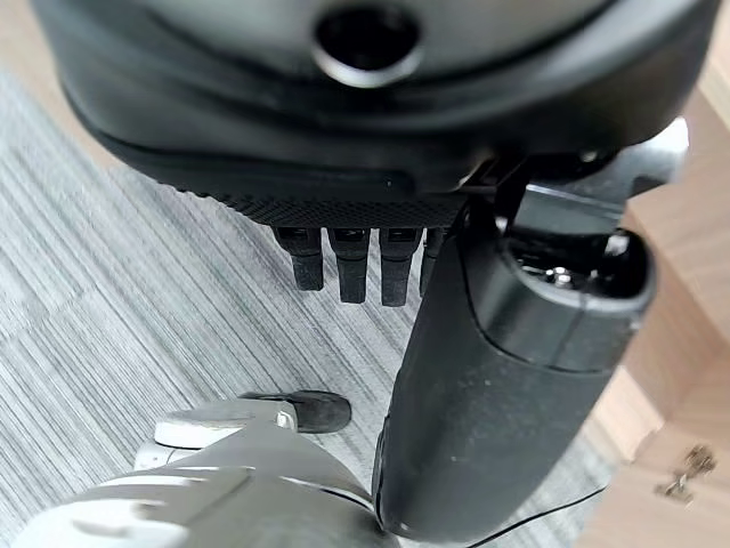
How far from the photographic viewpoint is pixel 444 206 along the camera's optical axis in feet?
0.258

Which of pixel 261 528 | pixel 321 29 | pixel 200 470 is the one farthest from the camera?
pixel 200 470

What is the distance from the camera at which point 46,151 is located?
524 mm

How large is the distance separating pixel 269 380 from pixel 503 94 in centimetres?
54.9

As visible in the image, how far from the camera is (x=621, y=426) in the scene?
0.575 m

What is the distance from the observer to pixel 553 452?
6.9 centimetres

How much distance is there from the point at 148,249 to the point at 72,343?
0.171m

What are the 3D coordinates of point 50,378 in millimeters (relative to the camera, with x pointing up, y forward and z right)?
(-131, 493, -476)

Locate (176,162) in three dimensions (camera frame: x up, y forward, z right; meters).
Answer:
(0.020, 0.056, -0.033)

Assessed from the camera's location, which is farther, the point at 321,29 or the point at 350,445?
the point at 350,445

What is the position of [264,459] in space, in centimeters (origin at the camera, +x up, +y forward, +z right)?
(-7.5, 15.1, -5.1)

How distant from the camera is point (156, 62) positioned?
4.2 cm

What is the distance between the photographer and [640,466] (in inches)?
22.15

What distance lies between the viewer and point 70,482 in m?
0.481

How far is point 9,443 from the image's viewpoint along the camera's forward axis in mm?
474

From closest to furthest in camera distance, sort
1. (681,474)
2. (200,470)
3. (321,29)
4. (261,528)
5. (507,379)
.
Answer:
(321,29) < (507,379) < (261,528) < (200,470) < (681,474)

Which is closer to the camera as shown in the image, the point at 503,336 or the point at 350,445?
the point at 503,336

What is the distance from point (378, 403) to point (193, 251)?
0.380 metres

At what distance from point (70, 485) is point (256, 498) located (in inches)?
22.77

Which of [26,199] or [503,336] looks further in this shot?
[26,199]

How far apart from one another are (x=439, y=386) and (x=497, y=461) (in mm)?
21

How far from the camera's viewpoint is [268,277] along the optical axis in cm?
55.8

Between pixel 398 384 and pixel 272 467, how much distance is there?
95mm
